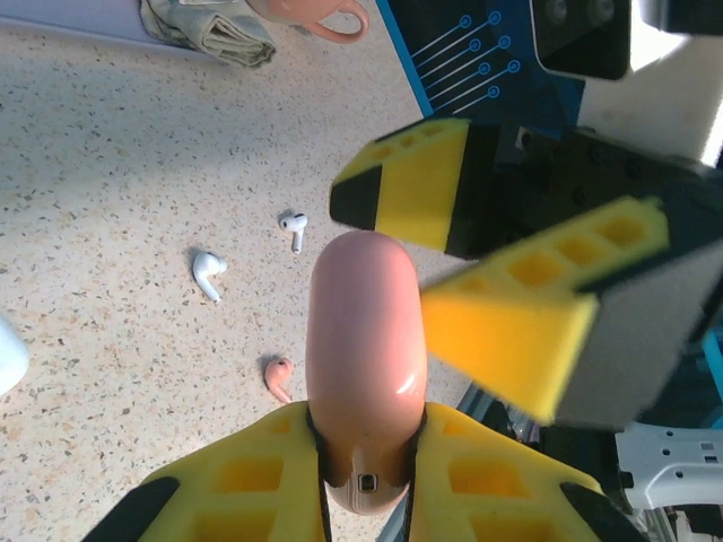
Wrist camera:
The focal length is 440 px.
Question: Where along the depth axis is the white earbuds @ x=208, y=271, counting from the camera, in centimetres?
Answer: 28.1 cm

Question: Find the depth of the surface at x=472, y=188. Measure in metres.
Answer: 0.185 m

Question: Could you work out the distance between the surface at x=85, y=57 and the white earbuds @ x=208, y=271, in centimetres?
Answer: 15.0 cm

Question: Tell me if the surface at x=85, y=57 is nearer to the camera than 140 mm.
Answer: no

